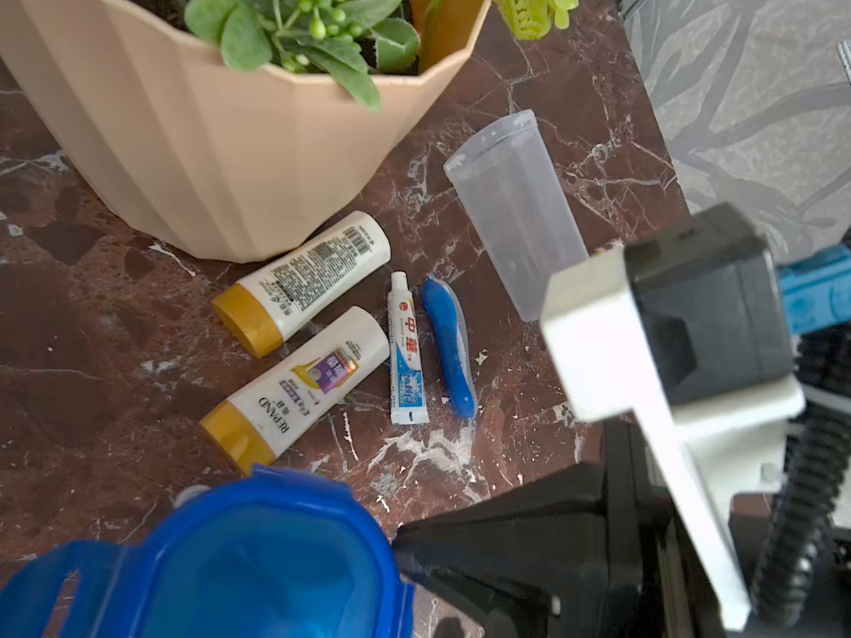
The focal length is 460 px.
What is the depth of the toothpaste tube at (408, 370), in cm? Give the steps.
Actual span ≈ 10.5 cm
Edges: (405, 274), (410, 424)
Span in pixels = √((410 - 405)² + (424 - 274)²) = 150 px
Distance = focal length · actual span / span in pixels = 460 · 10.5 / 150 = 32.2 cm
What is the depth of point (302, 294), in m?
0.288
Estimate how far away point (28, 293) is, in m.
0.238
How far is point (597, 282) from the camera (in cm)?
9.7
